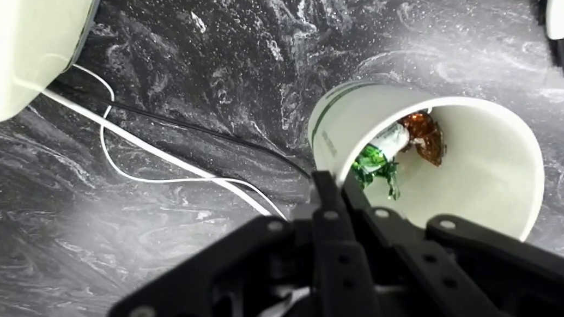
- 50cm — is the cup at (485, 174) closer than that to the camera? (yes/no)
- yes
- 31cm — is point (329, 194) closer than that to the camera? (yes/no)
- yes
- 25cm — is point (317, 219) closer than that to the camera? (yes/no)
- yes
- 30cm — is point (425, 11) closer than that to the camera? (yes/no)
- no
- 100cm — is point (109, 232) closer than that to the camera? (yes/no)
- yes
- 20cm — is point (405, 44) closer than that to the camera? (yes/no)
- no
